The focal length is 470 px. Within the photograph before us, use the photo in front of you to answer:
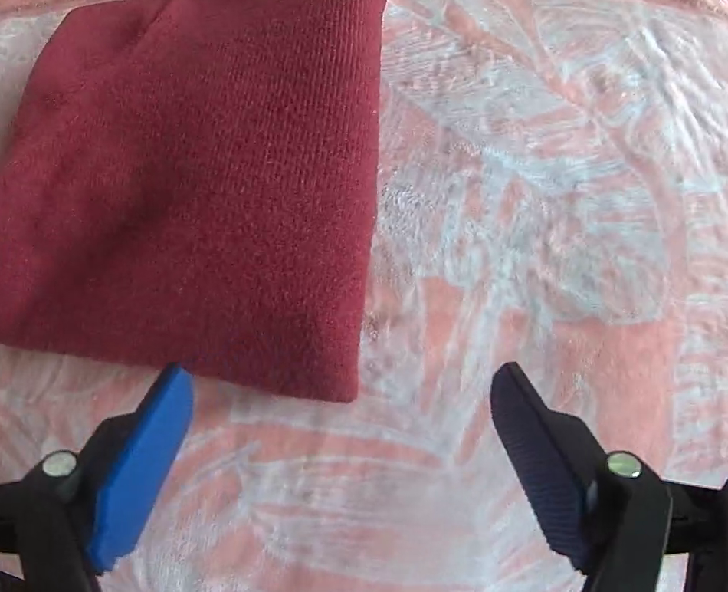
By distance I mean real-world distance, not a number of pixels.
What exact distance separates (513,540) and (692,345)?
0.502 feet

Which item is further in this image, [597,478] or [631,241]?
[631,241]

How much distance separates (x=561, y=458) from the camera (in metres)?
0.080

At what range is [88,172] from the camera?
214 mm

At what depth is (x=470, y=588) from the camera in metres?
0.196

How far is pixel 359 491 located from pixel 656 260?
0.709 ft

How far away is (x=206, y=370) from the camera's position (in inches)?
8.26

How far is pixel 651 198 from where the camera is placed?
0.263m

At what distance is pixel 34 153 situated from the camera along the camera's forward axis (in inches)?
8.20

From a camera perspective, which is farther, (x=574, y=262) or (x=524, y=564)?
(x=574, y=262)

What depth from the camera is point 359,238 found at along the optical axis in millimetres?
214

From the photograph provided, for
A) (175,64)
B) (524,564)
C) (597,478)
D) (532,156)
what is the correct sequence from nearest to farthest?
(597,478)
(524,564)
(175,64)
(532,156)

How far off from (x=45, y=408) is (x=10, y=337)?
4.9cm

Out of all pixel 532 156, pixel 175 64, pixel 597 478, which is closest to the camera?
pixel 597 478

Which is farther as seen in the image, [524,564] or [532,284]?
[532,284]

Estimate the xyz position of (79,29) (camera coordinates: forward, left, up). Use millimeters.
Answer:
(247, 199, 182)

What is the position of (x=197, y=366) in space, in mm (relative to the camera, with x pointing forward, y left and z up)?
(209, 77, -34)

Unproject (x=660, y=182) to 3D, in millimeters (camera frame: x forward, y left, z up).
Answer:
(267, -201, 72)

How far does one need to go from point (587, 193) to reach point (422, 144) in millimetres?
108

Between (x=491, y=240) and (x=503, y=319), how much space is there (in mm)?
46

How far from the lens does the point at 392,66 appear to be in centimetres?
29.7

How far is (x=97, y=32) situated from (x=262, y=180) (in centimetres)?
19.2

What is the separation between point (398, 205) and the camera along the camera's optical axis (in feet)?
0.864
